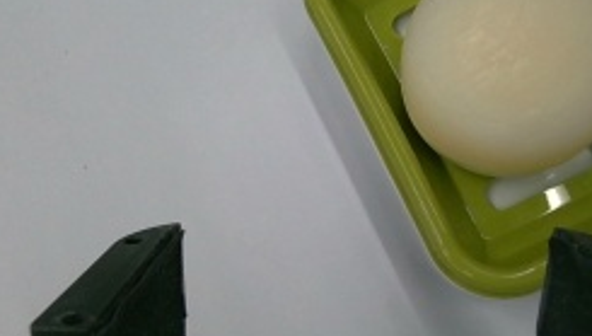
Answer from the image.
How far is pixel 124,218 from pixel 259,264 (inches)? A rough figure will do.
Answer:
2 inches.
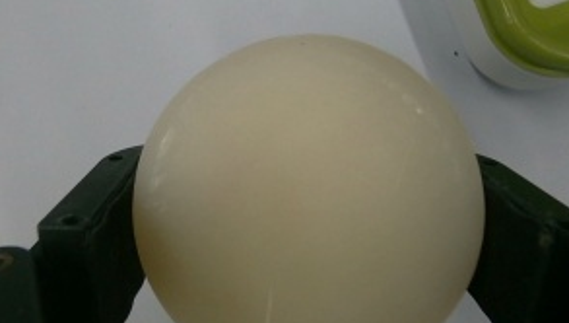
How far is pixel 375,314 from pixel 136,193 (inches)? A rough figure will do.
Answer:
2 inches.
